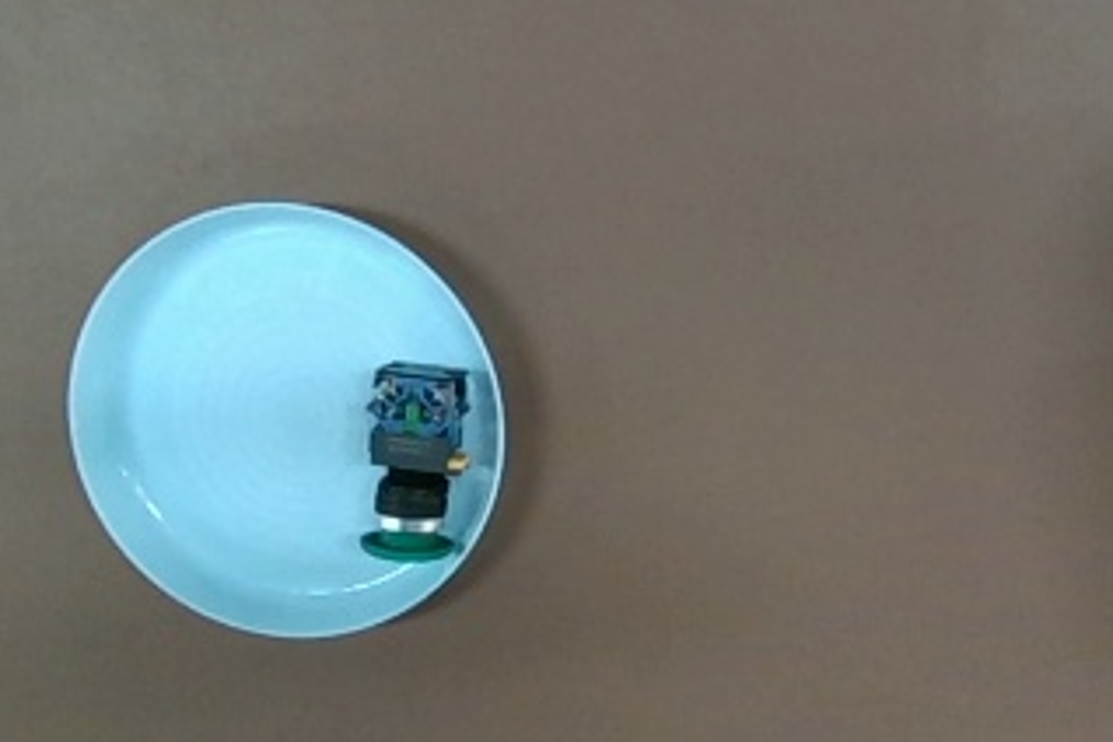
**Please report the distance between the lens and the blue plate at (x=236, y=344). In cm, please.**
It's 57.0 cm away.

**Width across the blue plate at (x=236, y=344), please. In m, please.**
Around 0.181 m, I'd say.

